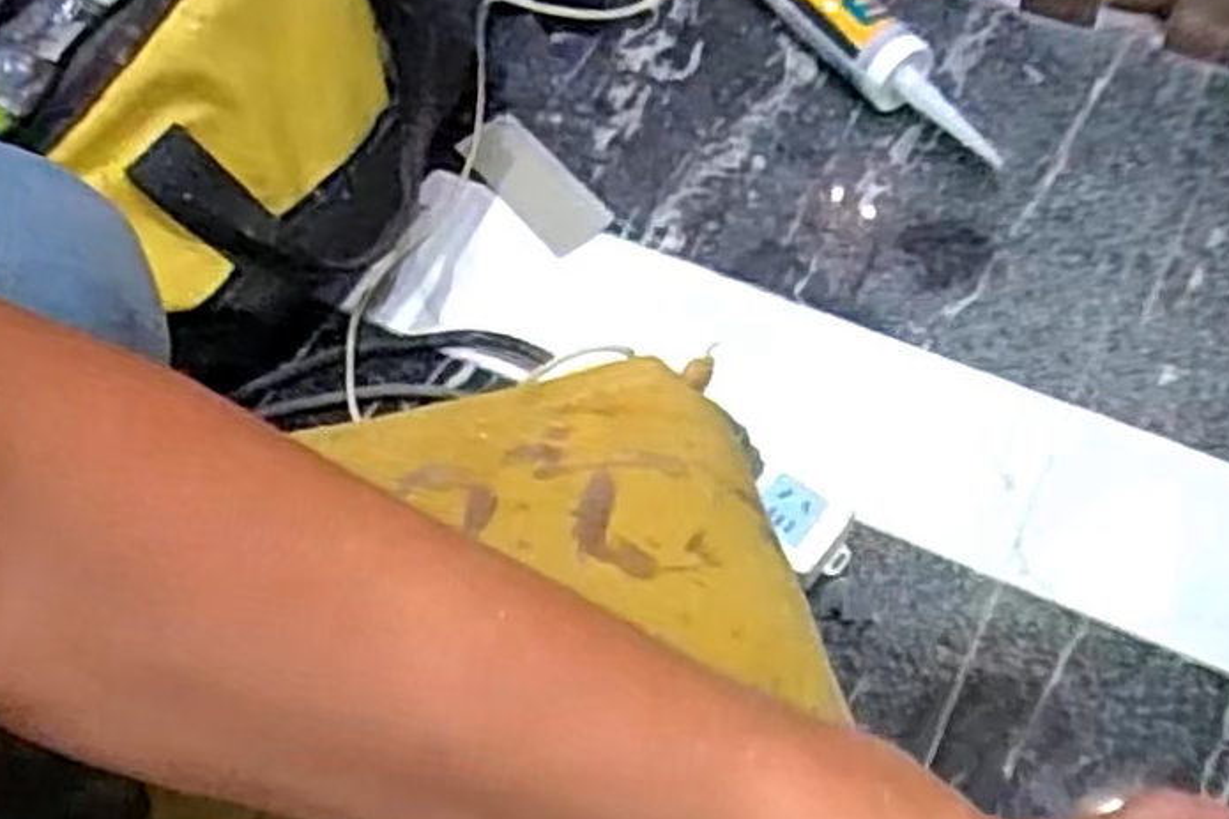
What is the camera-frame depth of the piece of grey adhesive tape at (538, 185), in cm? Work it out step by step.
Opposite edges: (476, 130), (592, 241)
Real span across the line of sight ~ 10.6 cm
Span in pixels = sqrt((592 - 476)**2 + (241 - 130)**2) = 161 px
Focal length ~ 1220 px
Depth = focal length * real span / span in pixels = 1220 * 10.6 / 161 = 80.3 cm
